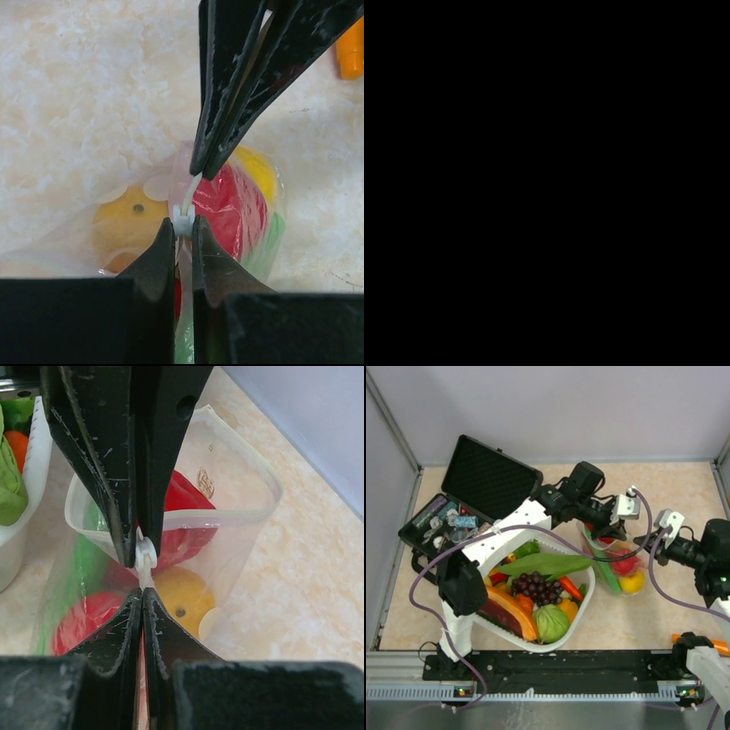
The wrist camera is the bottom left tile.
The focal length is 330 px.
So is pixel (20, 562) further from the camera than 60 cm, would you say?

no

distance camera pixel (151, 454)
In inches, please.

about 4.8 in

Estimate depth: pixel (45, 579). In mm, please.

about 366 mm

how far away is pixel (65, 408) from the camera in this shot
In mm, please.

about 131 mm

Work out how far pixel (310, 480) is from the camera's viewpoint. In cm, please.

about 58.8 cm

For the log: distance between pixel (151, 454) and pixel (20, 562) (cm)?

about 28.1 cm

